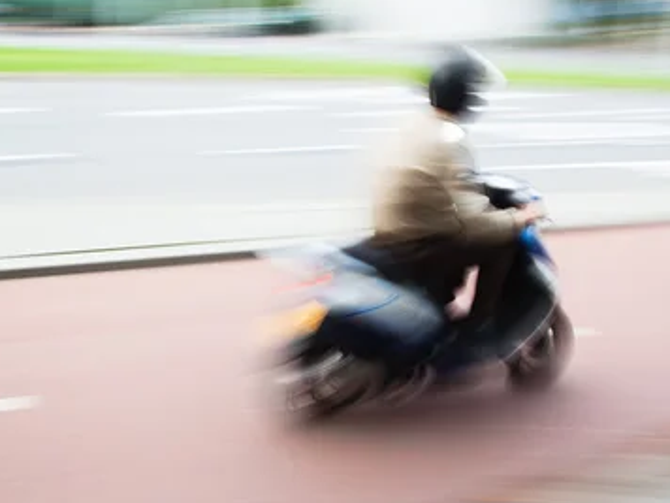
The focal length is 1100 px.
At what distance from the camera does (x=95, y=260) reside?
7171 millimetres

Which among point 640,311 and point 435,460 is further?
point 640,311

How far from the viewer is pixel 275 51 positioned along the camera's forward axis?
26.9 metres

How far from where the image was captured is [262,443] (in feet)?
14.8

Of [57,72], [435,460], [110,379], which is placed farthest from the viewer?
[57,72]

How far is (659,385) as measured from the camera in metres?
5.38

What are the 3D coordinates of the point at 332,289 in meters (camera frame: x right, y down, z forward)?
(-0.01, 0.15, 4.42)

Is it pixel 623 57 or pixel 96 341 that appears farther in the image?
pixel 623 57

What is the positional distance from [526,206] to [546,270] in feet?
1.07

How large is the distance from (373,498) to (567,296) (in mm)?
3395

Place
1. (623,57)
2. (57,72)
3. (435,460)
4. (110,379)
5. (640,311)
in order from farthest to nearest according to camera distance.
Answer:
(623,57) → (57,72) → (640,311) → (110,379) → (435,460)

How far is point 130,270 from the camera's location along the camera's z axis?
7.21 meters

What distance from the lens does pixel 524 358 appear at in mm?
5107

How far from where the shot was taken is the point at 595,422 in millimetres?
4845

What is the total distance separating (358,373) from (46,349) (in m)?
1.92

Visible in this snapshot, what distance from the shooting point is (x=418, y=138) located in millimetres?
4386

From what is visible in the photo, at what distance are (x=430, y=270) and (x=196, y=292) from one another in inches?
101

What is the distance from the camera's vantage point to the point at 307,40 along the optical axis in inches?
1219

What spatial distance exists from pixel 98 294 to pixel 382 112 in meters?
10.2

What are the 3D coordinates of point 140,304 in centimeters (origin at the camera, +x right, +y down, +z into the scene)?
(-116, 31, 650)

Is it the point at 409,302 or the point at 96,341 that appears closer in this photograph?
the point at 409,302

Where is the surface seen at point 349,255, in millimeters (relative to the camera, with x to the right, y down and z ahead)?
(58, 16, 4569)

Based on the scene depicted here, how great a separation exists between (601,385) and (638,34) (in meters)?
33.6
